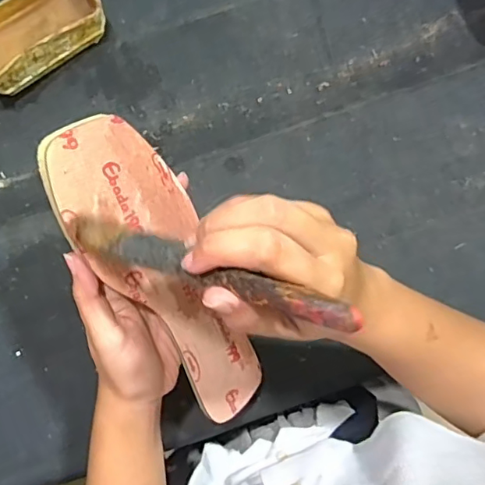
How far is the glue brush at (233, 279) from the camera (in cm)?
24.2
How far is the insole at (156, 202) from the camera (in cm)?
35.7
